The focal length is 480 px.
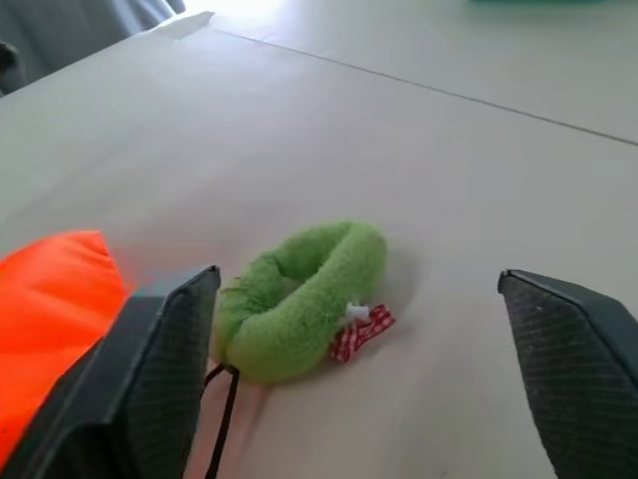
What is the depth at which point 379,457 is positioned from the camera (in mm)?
136

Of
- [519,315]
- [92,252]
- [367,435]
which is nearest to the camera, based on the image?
[519,315]

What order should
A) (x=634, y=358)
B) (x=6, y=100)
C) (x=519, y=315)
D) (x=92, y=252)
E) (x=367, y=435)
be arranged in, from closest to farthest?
1. (x=634, y=358)
2. (x=519, y=315)
3. (x=367, y=435)
4. (x=92, y=252)
5. (x=6, y=100)

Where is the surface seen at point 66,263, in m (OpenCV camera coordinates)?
(-0.105, 0.010, 0.197)

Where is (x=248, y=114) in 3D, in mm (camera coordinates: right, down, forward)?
(-50, -88, 342)

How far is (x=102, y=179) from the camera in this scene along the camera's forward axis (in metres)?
0.33

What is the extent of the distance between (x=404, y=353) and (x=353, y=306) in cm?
2.4

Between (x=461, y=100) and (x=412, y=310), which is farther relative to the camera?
(x=461, y=100)

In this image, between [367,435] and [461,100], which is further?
[461,100]

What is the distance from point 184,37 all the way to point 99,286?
393 millimetres

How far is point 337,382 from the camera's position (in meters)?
0.16

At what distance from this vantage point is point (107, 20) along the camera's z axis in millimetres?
854

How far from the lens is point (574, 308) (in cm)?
7.4

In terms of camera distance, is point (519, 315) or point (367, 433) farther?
point (367, 433)

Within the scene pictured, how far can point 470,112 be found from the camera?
0.27 metres

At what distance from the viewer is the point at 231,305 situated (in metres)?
0.17

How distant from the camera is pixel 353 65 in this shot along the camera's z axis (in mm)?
364

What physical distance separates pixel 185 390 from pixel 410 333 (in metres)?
0.11

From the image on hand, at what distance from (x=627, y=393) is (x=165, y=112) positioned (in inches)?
14.96

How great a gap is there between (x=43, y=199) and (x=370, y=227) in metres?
0.25

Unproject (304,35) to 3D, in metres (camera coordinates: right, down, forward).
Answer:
(-0.013, -0.184, 0.440)

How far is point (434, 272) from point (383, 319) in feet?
0.10

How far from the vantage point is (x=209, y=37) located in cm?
48.9
